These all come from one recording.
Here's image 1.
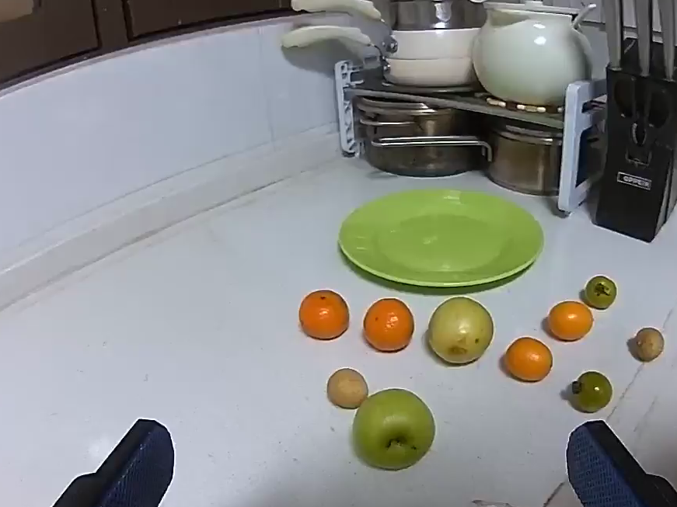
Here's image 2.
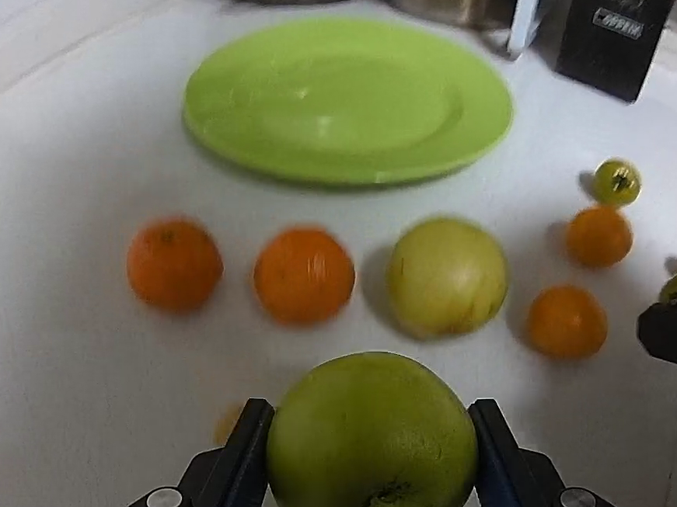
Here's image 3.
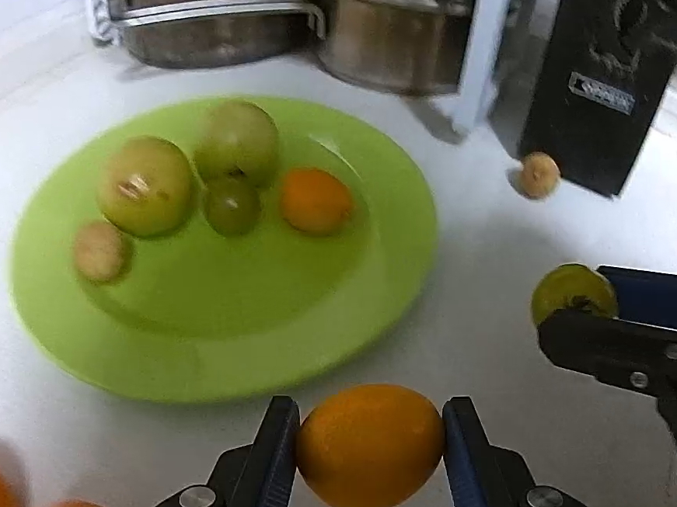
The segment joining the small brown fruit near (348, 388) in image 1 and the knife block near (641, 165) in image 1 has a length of 419 mm.
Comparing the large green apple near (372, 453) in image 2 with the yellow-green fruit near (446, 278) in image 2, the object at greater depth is the yellow-green fruit.
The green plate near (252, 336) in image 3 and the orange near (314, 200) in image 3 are 72 mm apart.
